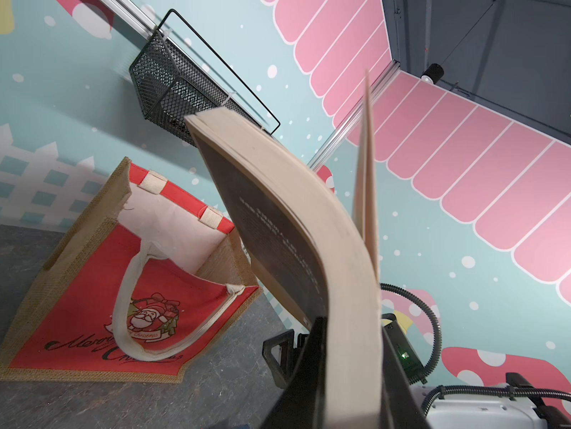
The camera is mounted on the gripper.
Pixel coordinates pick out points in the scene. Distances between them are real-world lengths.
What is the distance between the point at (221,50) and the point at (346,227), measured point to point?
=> approximately 56.5 centimeters
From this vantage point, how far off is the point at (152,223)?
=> approximately 41.6 centimeters
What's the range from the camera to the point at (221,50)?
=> approximately 50.4 centimeters
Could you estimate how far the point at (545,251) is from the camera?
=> approximately 60.9 centimeters
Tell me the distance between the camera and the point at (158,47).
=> approximately 42.4 centimeters
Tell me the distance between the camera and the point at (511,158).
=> approximately 67.5 centimeters
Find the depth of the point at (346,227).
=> approximately 7.6 centimeters
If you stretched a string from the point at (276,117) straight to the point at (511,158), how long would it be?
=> approximately 67.1 centimeters
